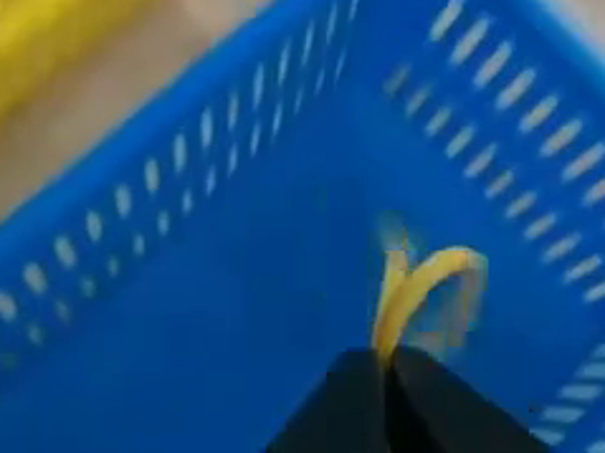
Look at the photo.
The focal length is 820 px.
**Question:** Give me the depth of the blue basket at (251, 239). Report lengths in cm.
**Answer:** 19.6 centimeters.

**Question:** How far off is point (424, 444) from whoever took this picture? Report lengths in cm.
**Answer:** 8.3 centimeters.

**Question:** Can you estimate how far point (44, 259) is from the blue basket at (251, 239)? Report lengths in cm.
**Answer:** 6.1 centimeters.

**Question:** In this picture, how far from the camera is point (41, 277)? Report lengths in cm.
**Answer:** 15.2 centimeters.

**Question:** What's the depth to point (515, 282)? Report lengths in cm.
**Answer:** 20.4 centimeters.

**Question:** Is the distance from the camera to point (44, 259) smaller than the distance from the camera to point (477, 216)? True or false?
**Answer:** True.

**Question:** Estimate the distance between the camera and point (211, 8). Report lengths in cm.
**Answer:** 21.3 centimeters.

**Question:** How far is point (548, 274) from me, looking through this camera? Report lengths in cm.
**Answer:** 20.5 centimeters.

